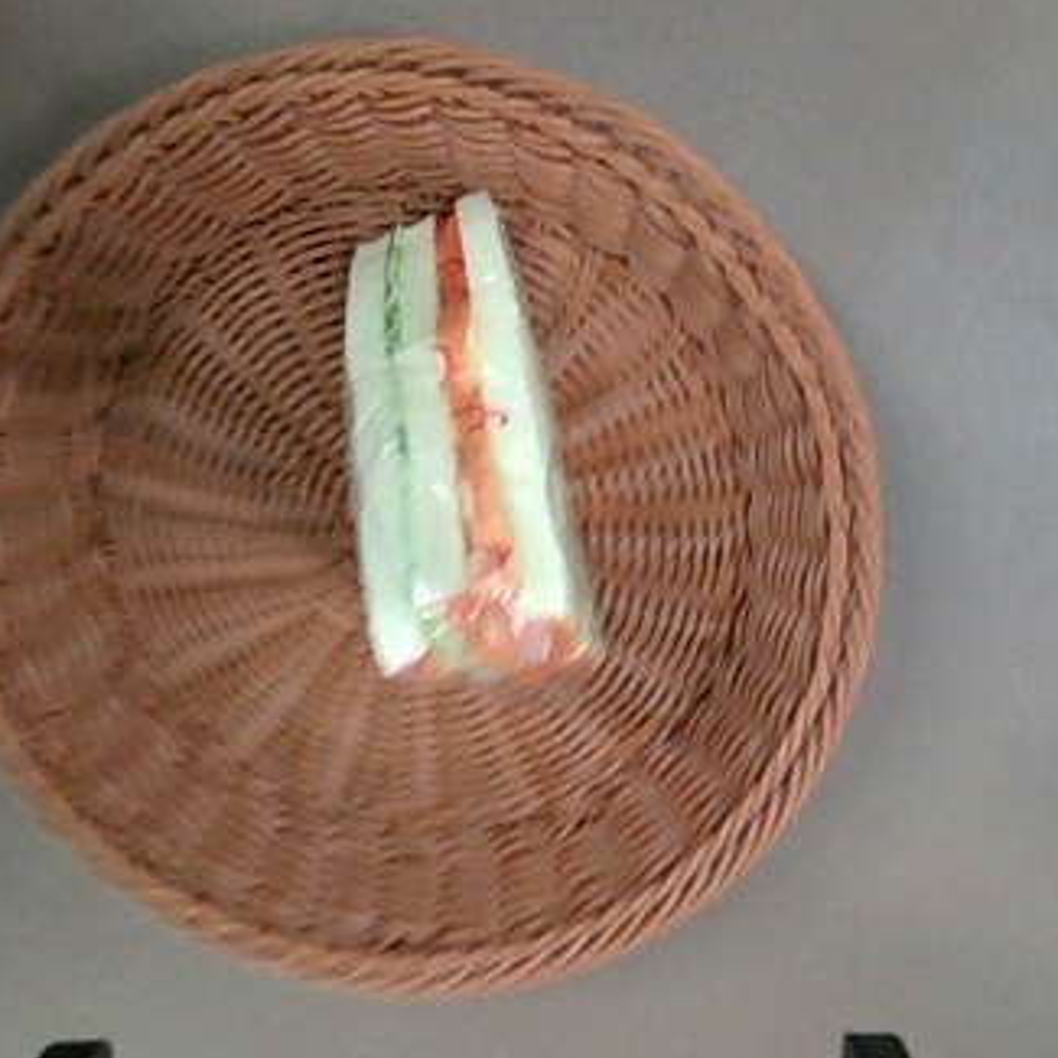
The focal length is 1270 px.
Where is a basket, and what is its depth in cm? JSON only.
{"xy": [154, 730], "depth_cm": 42.7}
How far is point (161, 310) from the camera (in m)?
0.402
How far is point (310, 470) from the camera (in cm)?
40.7
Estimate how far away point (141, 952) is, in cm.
46.9
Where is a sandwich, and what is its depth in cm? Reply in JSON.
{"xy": [457, 457], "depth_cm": 32.3}
